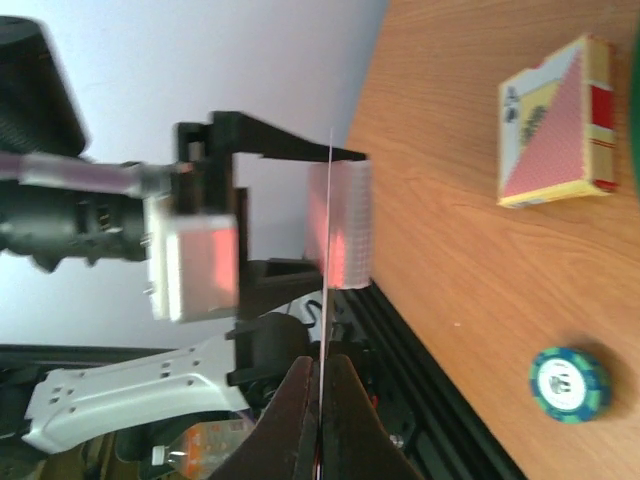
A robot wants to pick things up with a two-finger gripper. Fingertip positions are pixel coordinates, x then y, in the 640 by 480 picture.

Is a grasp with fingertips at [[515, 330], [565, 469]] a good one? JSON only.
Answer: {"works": false, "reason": "slips"}

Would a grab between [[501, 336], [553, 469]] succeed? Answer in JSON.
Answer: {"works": false, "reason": "misses"}

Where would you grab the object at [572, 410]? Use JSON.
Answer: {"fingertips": [[564, 329], [589, 445]]}

